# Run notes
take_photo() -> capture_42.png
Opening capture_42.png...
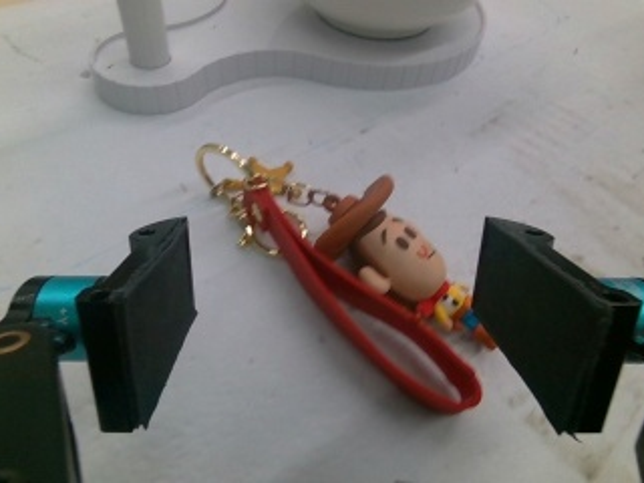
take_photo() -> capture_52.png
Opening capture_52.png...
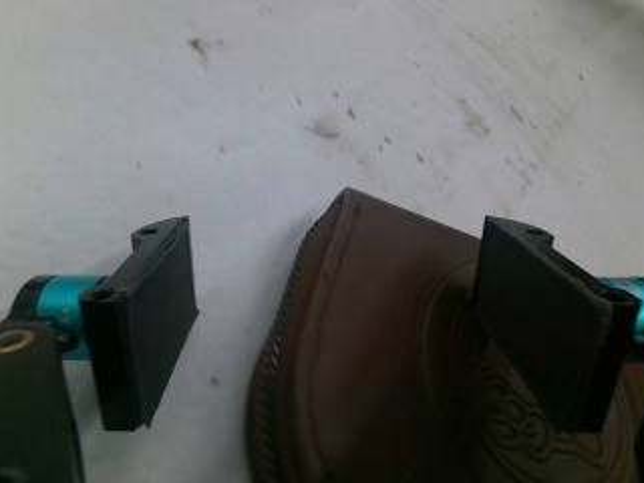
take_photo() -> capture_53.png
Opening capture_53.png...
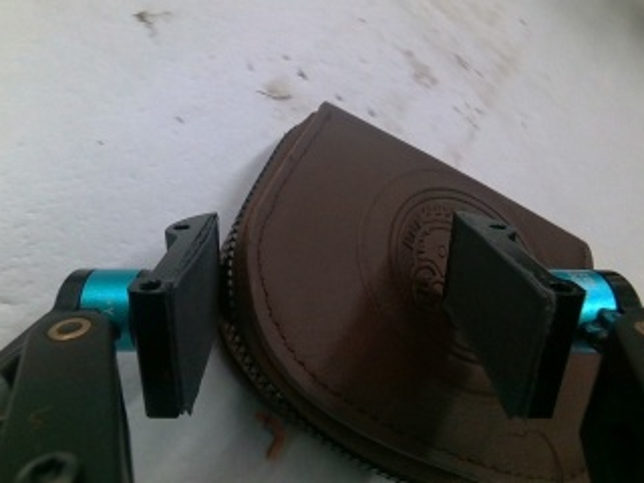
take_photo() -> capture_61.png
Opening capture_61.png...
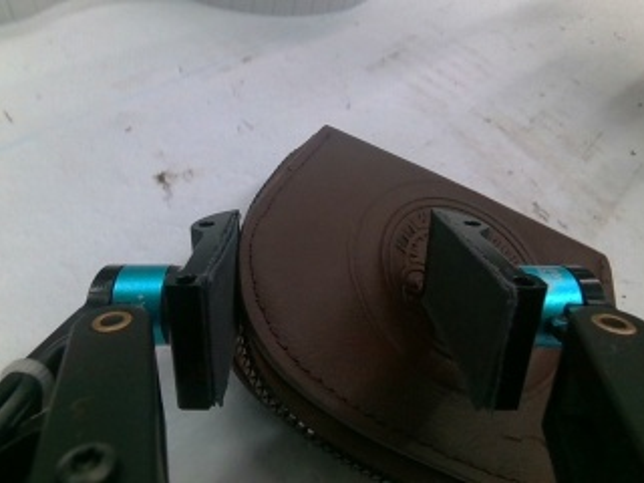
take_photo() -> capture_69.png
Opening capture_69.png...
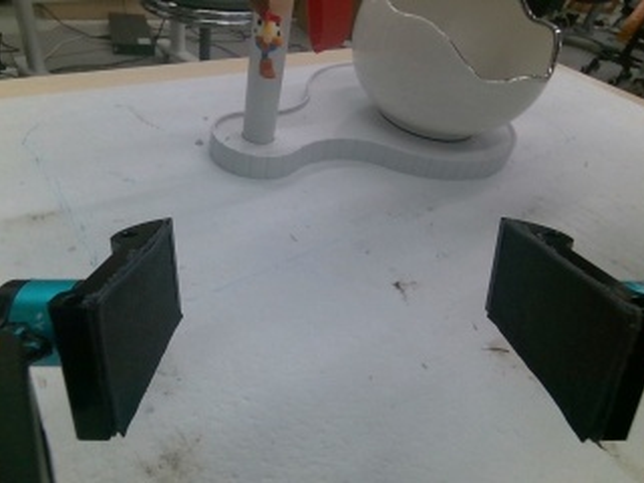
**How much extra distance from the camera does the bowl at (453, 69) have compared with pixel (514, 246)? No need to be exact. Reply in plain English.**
16 centimetres.

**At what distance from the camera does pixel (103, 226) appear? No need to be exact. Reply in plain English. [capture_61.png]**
Around 13 centimetres.

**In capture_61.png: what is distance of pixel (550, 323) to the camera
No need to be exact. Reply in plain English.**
It's 7 centimetres away.

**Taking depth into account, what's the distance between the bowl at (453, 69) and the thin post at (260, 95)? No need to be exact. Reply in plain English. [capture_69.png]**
About 11 centimetres, straight-line.

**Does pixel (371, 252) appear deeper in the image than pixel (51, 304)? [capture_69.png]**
Yes.

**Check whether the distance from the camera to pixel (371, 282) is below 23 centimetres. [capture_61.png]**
Yes.

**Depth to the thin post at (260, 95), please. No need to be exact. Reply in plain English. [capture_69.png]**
I'd estimate 25 centimetres.

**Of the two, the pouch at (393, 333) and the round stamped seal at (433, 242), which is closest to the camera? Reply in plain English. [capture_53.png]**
The pouch sits closer.

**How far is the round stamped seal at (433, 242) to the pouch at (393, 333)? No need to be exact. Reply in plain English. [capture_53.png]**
3 centimetres or so.

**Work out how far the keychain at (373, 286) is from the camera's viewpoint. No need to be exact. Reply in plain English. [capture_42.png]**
15 centimetres from the camera.

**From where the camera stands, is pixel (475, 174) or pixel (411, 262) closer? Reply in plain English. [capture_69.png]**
Going with pixel (411, 262).

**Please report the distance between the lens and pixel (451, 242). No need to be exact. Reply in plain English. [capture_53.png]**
About 11 centimetres.

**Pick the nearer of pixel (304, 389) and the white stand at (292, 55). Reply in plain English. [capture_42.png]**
pixel (304, 389)

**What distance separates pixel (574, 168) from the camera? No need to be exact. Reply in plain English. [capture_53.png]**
I'd estimate 21 centimetres.

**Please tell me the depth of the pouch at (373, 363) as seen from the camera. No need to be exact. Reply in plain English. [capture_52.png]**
The pouch at (373, 363) sits about 9 centimetres away.

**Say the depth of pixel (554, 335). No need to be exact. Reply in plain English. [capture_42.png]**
Roughly 8 centimetres.

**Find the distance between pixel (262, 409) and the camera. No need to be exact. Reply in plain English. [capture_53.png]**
The depth is 9 centimetres.

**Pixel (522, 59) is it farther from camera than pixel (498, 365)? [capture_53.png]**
Yes.

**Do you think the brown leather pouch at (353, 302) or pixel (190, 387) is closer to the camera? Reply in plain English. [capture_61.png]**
The nearer one is pixel (190, 387).

